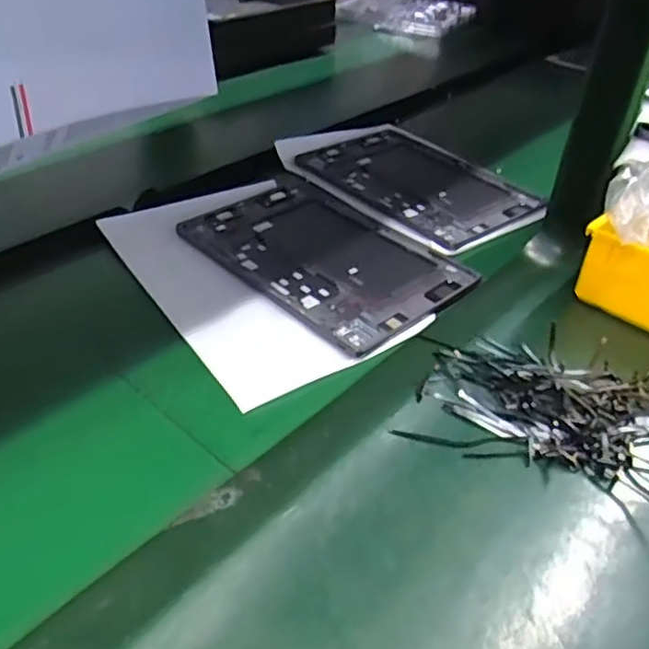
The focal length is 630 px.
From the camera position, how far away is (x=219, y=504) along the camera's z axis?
36.9 centimetres

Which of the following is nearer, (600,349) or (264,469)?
(264,469)

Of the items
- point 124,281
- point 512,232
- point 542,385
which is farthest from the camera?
point 512,232

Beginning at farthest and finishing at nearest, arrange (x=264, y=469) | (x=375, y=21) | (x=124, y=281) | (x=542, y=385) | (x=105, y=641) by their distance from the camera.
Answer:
(x=375, y=21)
(x=124, y=281)
(x=542, y=385)
(x=264, y=469)
(x=105, y=641)

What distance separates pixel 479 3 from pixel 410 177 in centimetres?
82.2

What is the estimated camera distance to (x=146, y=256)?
1.886 ft

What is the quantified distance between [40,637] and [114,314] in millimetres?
268

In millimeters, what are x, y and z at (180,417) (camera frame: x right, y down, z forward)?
(-99, 64, 434)

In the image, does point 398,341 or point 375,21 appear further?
point 375,21

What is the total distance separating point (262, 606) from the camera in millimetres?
322

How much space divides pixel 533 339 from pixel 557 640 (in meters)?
0.240

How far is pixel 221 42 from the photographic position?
3.887 feet

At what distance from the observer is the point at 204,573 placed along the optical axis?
0.334 metres

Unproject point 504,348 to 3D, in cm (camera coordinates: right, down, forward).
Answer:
(14.1, 1.9, 49.6)

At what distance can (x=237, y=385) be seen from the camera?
45.6cm

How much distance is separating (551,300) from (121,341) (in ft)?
1.201

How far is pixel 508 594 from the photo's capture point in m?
0.345

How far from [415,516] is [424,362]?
131mm

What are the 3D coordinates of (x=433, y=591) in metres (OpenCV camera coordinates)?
(0.059, 0.144, 0.342)

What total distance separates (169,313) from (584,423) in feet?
1.068

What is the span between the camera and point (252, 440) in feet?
1.389

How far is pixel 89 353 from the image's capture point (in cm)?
49.0
